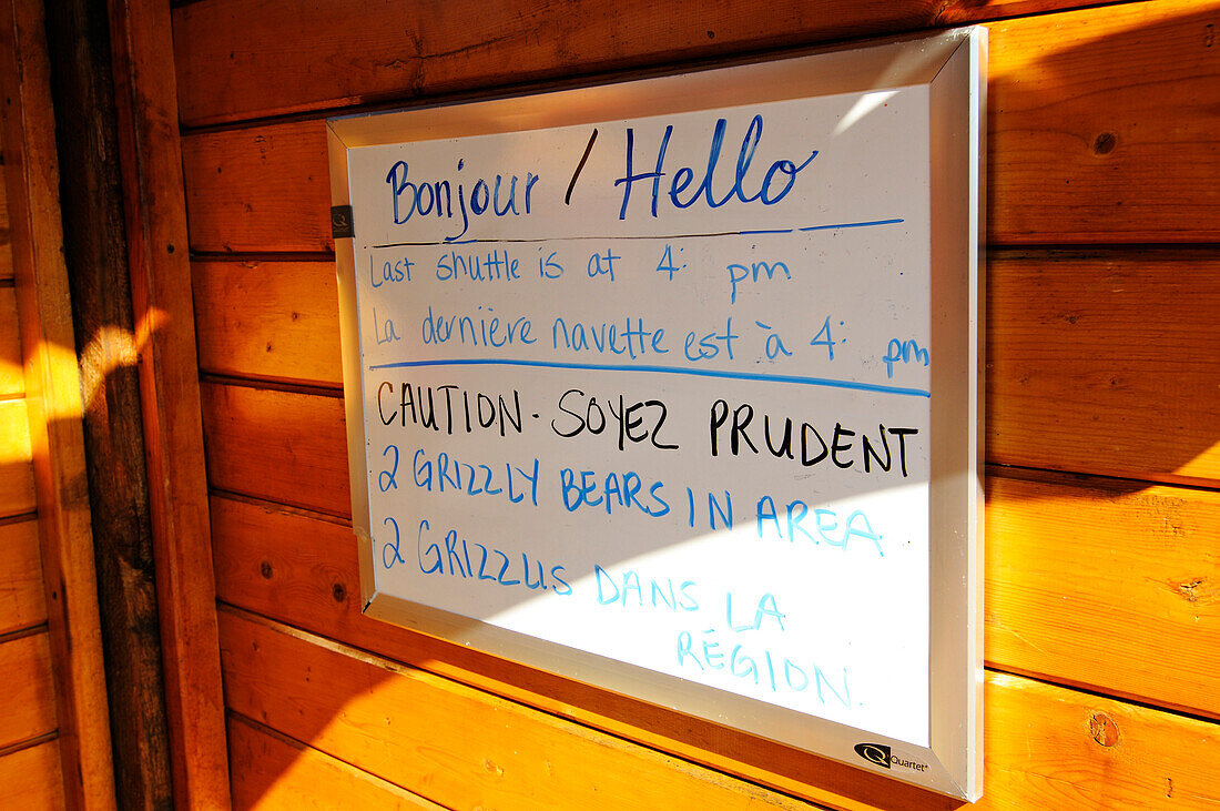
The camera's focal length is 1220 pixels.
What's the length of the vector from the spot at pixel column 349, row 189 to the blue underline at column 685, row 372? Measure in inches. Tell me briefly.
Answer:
Around 15.1 inches, point to point.
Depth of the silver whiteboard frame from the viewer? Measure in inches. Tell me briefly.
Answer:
Approximately 31.4 inches.
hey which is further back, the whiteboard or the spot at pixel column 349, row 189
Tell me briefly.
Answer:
The spot at pixel column 349, row 189 is farther.
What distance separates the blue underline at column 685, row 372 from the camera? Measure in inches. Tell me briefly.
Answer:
Around 35.8 inches.
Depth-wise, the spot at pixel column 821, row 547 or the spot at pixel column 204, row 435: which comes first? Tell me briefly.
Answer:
The spot at pixel column 821, row 547 is nearer the lens.
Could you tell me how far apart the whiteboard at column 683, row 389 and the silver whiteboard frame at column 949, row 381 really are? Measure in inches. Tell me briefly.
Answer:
Roughly 8.0 inches in a straight line.
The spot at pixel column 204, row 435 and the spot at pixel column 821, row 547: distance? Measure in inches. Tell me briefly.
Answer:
Straight line: 29.8 inches.
